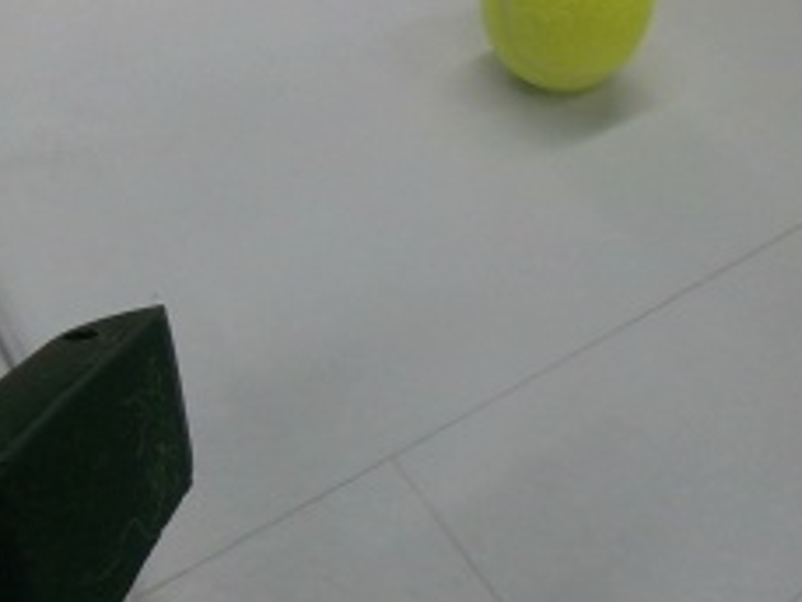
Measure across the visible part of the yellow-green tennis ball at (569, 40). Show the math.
True size ≈ 5.4 cm
Endpoints: (492, 40), (639, 40)
Size in the image = 639 − 492 = 147 px
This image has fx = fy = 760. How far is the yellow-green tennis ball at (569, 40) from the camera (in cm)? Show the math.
Distance = focal length × true size ÷ size in the image = 760 × 5.4 ÷ 147 = 27.9 cm
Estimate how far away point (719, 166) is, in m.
0.289
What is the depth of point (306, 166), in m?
0.272
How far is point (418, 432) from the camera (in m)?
0.212
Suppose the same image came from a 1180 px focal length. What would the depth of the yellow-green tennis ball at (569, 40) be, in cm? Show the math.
Distance = focal length × true size ÷ size in the image = 1180 × 5.4 ÷ 147 = 43.3 cm
